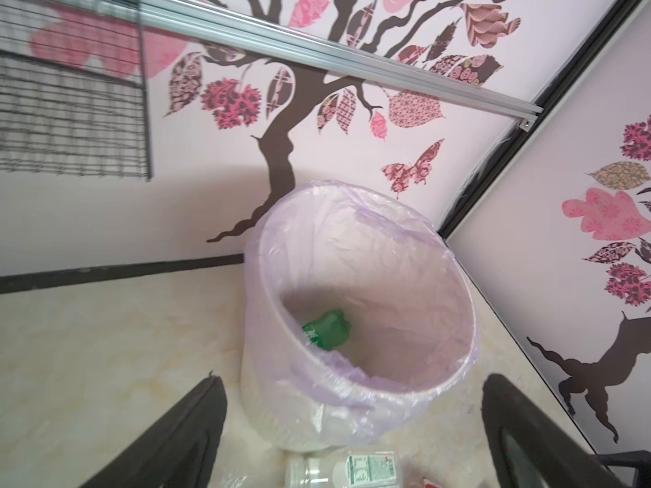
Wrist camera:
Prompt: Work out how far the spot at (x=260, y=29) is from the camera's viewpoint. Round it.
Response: 14 in

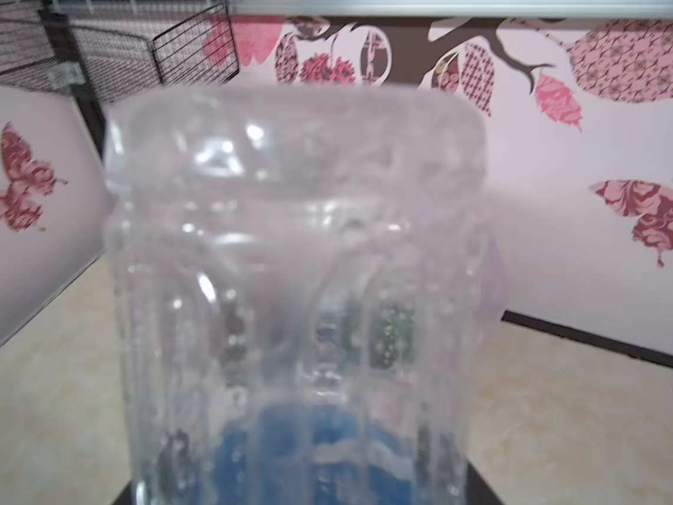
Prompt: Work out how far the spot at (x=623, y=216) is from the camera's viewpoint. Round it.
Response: 21 in

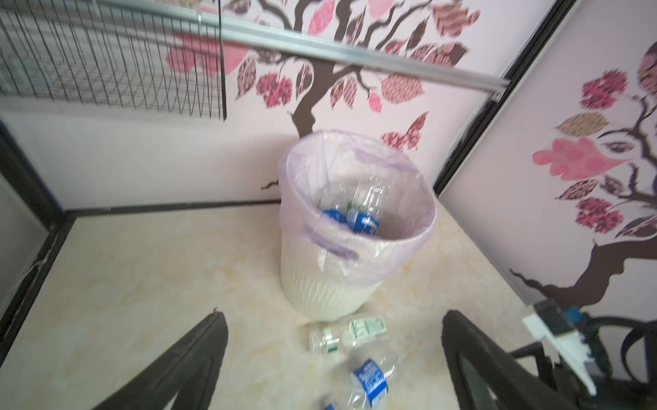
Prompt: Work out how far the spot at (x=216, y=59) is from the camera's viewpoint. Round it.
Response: 18 in

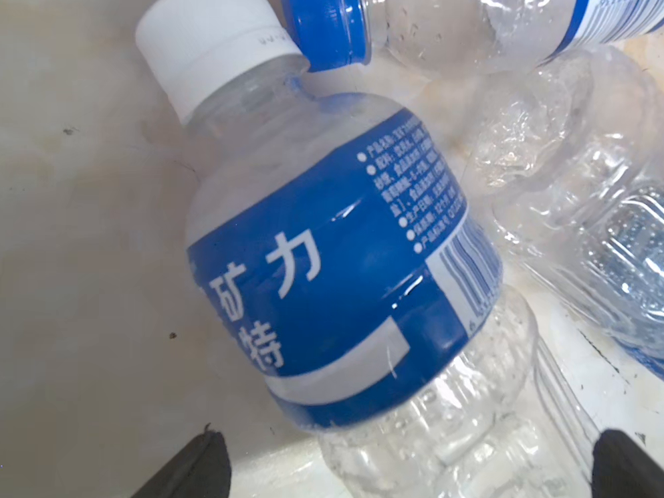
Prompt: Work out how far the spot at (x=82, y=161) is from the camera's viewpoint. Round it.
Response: 5 in

